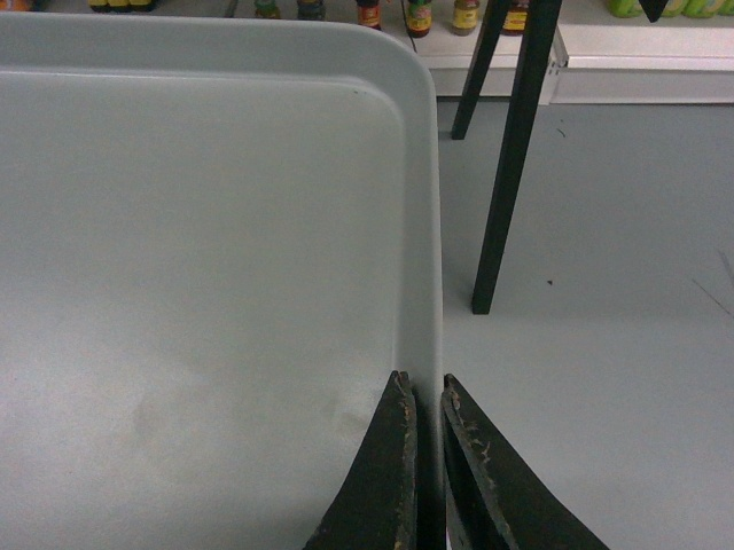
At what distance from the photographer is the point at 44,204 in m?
0.128

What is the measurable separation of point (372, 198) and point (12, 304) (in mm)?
95

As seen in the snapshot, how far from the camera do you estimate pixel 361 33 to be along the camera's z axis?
0.476ft

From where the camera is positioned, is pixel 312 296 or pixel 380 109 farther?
pixel 380 109

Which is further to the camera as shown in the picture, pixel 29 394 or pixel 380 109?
pixel 380 109

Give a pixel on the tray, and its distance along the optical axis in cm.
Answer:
(205, 252), 12.4 cm

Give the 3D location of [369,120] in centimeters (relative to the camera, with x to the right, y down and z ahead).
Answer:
(-0.2, -5.2, 14.7)

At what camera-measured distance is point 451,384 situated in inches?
3.45

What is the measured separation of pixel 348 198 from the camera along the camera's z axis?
13.4 centimetres

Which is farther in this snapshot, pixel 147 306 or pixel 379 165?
pixel 379 165

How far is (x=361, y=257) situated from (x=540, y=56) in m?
0.666

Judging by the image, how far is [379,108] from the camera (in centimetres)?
15.1

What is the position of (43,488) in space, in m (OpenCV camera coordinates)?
(-0.067, 0.042, 0.092)

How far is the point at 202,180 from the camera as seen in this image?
136mm

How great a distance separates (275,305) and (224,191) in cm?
4.2

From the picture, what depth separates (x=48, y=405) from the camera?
3.92 inches

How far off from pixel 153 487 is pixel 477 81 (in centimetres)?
113.3

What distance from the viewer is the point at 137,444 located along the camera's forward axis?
97 mm
